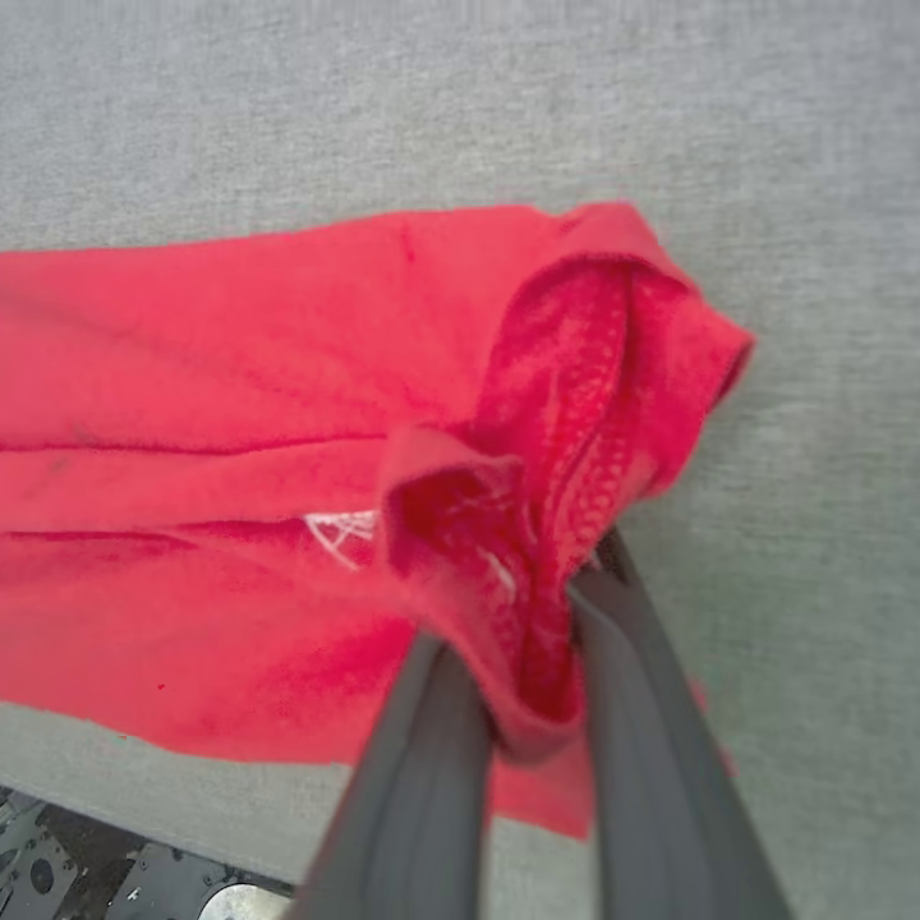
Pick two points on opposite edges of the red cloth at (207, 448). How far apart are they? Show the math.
Real span ≈ 13.5 cm
Endpoints: (156, 742), (244, 237)
Span in pixels = √((244 - 156)² + (742 - 237)²) = 513 px
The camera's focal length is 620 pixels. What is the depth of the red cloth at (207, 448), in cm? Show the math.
Distance from the camera = focal length × real span / span in pixels = 620 × 13.5 / 513 = 16.3 cm
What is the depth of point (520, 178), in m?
0.140
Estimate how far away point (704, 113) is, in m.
0.130
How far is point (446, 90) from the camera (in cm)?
14.6
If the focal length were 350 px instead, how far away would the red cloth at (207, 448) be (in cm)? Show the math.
Distance from the camera = focal length × real span / span in pixels = 350 × 13.5 / 513 = 9.2 cm
